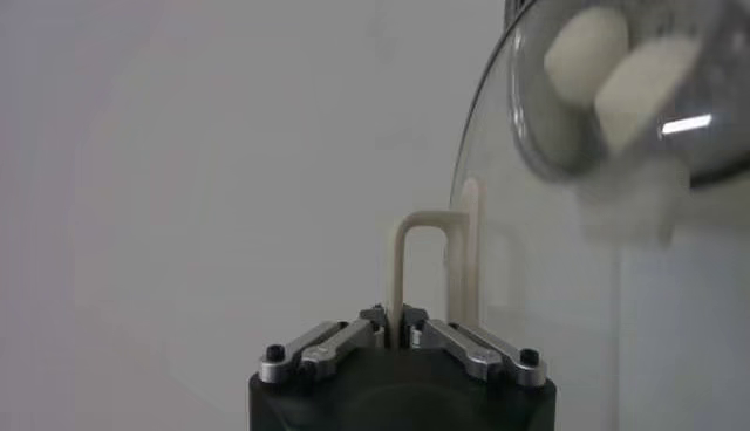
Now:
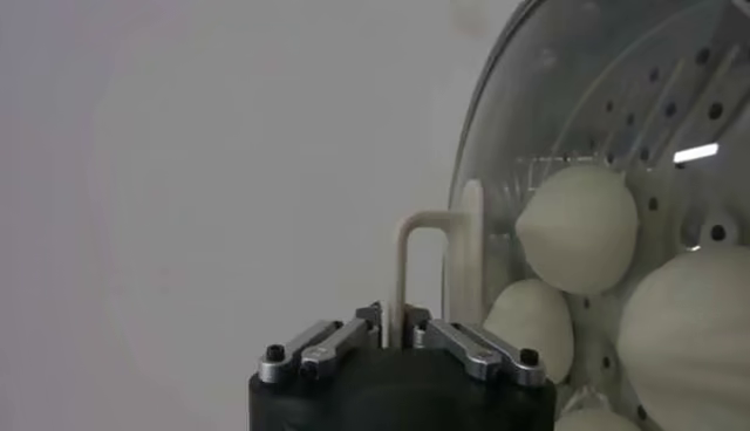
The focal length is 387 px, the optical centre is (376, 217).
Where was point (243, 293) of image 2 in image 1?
[310, 131]
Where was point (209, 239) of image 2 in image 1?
[277, 84]
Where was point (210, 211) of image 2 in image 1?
[277, 59]
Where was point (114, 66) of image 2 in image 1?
out of view
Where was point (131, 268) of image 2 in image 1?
[212, 113]
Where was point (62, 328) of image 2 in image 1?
[157, 167]
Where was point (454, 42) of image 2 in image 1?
out of view
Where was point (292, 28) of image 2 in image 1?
out of view
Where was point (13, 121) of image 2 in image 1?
out of view
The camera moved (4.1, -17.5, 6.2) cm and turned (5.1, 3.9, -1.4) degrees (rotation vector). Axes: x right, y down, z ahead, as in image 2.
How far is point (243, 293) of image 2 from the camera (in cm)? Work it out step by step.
In image 1: (310, 131)
Lens distortion: small
Corrected for the turn = (310, 131) rotated by (-5.1, -3.9, 1.4) degrees = (286, 164)
Parallax in y = 164 - 293 = -129 px
Pixels from centre = 164 - 217 = -53 px
Depth = (focal length · move down - pixels from centre · move ahead) / parallax = (387 · (-17.5) - (-53) · 6.2) / (-129) = (-6772.5 - (-328.6)) / (-129) = -6443.9 / (-129) = 50.0 cm
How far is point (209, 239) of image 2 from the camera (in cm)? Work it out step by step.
In image 1: (277, 84)
Lens distortion: small
Corrected for the turn = (277, 84) rotated by (-5.1, -3.9, 1.4) degrees = (254, 117)
Parallax in y = 117 - 239 = -122 px
Pixels from centre = 117 - 217 = -100 px
Depth = (focal length · move down - pixels from centre · move ahead) / parallax = (387 · (-17.5) - (-100) · 6.2) / (-122) = (-6772.5 - (-620)) / (-122) = -6152.5 / (-122) = 50.4 cm
